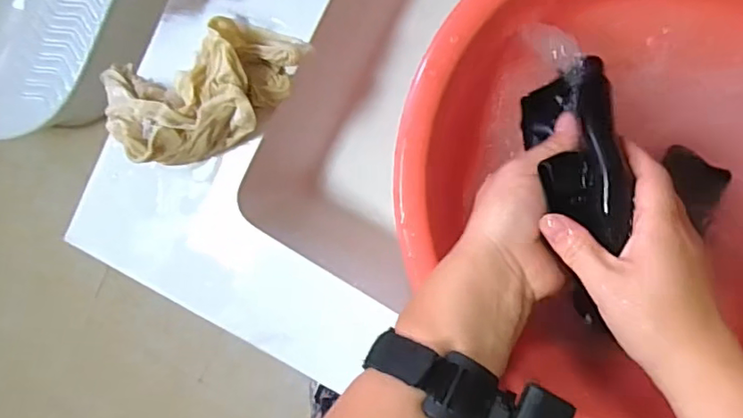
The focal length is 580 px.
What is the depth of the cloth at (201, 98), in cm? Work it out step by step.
Opposite edges: (113, 139), (308, 44)
True size ≈ 13.6 cm
Apparent size = √((308 - 113)² + (139 - 44)²) = 217 px
Depth = focal length × true size / apparent size = 580 × 13.6 / 217 = 36.4 cm
